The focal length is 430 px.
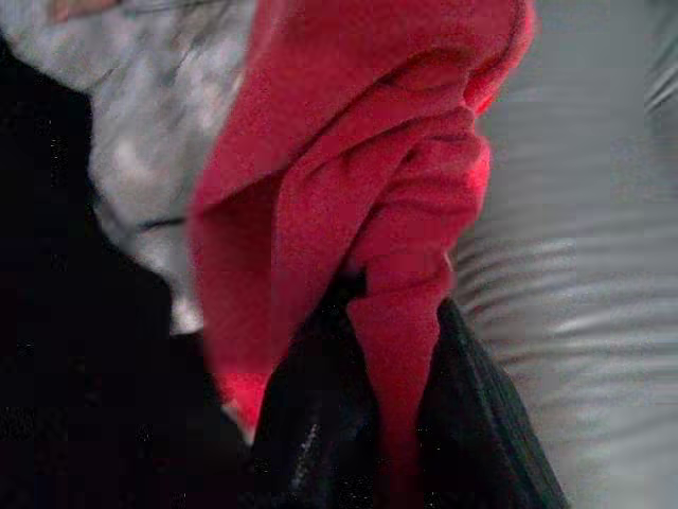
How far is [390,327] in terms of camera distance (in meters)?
0.062

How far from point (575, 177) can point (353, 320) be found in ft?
1.085

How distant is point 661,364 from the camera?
11.17 inches

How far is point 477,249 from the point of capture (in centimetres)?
33.7

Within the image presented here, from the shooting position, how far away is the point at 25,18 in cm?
90.8

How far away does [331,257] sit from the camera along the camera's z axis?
7.5cm

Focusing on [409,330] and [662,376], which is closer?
[409,330]

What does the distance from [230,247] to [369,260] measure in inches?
1.65

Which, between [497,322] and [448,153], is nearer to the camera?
[448,153]

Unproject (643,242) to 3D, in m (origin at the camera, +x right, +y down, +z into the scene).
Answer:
(0.229, -0.003, 0.317)

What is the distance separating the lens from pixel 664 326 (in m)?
0.293

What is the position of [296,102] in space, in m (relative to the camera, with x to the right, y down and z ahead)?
(-0.007, -0.025, 0.073)

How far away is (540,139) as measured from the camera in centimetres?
34.2

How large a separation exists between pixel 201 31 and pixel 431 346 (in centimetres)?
103.0

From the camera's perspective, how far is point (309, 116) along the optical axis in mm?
74

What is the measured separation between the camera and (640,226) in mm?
323

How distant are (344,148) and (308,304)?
0.095 ft

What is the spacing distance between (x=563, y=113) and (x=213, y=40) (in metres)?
0.810

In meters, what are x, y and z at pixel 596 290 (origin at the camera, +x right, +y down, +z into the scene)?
(0.184, 0.031, 0.301)

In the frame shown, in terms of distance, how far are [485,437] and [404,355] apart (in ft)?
0.048
